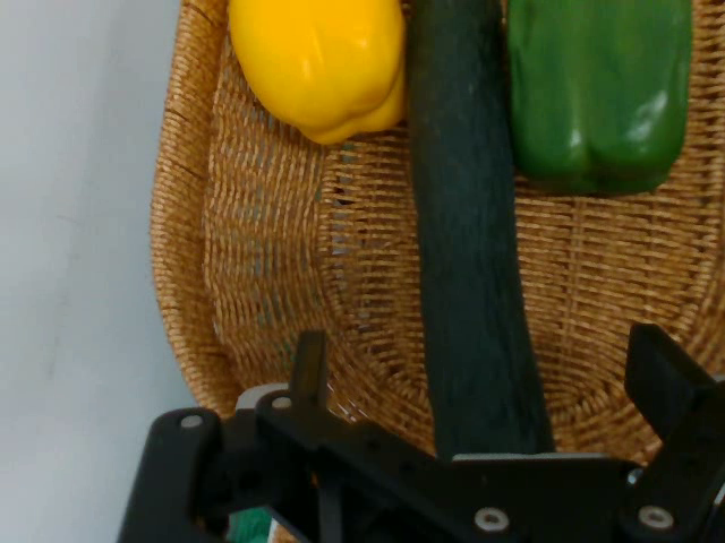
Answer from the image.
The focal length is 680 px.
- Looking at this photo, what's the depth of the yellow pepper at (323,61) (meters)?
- ~0.265 meters
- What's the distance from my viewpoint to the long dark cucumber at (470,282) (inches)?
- ~8.5 inches
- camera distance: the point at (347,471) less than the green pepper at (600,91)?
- yes
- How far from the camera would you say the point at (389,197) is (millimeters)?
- ~314 millimeters
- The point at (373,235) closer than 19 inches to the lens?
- yes
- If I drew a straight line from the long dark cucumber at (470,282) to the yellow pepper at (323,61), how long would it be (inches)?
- ~4.3 inches
